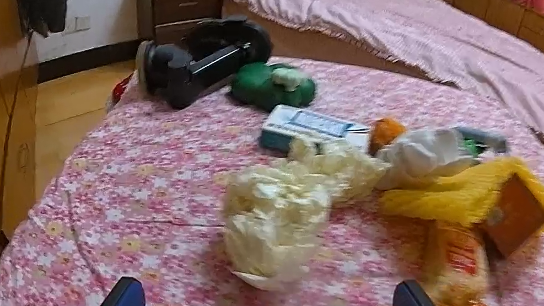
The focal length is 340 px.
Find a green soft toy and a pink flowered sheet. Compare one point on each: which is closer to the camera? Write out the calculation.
Green soft toy: at (263, 86), depth ≈ 33.4 cm
Pink flowered sheet: at (407, 11), depth ≈ 148.5 cm
Depths: 33.4 < 148.5
Closer: green soft toy
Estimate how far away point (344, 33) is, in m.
1.087
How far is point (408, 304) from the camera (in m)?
0.098
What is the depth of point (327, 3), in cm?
125.8
